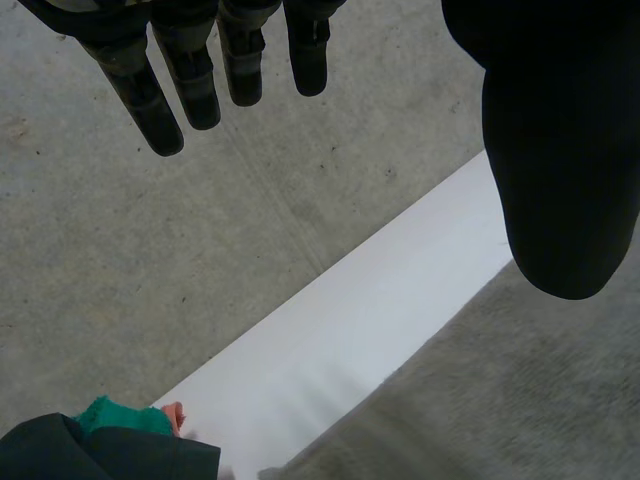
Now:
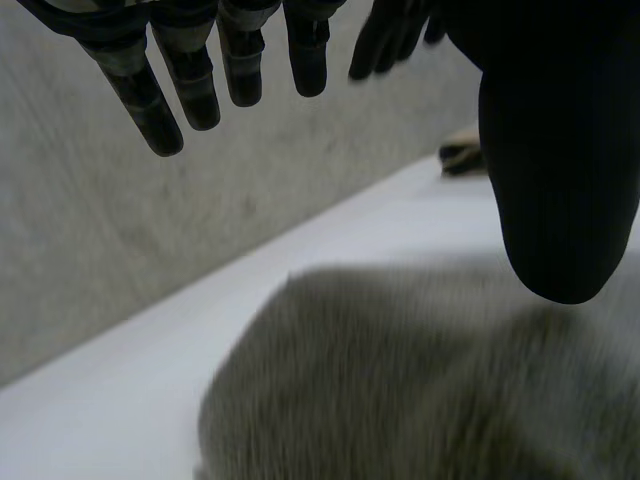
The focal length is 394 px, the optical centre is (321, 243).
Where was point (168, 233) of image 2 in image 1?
[329, 205]
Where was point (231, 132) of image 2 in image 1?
[368, 107]
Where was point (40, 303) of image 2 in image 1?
[242, 275]
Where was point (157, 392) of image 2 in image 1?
[407, 318]
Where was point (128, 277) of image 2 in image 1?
[303, 247]
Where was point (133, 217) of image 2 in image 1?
[300, 194]
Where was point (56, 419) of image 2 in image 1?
[315, 351]
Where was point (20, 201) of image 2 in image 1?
[218, 191]
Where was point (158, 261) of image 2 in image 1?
[324, 231]
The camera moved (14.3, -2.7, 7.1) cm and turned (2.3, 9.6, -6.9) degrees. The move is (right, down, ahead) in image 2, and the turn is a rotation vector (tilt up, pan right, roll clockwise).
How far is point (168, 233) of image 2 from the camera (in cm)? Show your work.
Same point in image 1: (329, 205)
Lens distortion: small
Corrected for the turn = (329, 205) rotated by (-2.3, -9.6, 6.9) degrees = (266, 218)
Parallax in x = 266 − 168 = 98 px
Pixels from centre = 266 − 321 = -55 px
Depth = (focal length × move right − pixels from centre × move ahead) / parallax = (394 × 14.3 − (-55) × 7.1) / 98 = (5634.2 − (-390.5)) / 98 = 6024.7 / 98 = 61.5 cm
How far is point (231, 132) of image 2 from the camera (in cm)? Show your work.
Same point in image 1: (368, 107)
Lens distortion: small
Corrected for the turn = (368, 107) rotated by (-2.3, -9.6, 6.9) degrees = (316, 128)
Parallax in x = 316 − 231 = 85 px
Pixels from centre = 316 − 321 = -5 px
Depth = (focal length × move right − pixels from centre × move ahead) / parallax = (394 × 14.3 − (-5) × 7.1) / 85 = (5634.2 − (-35.5)) / 85 = 5669.7 / 85 = 66.7 cm
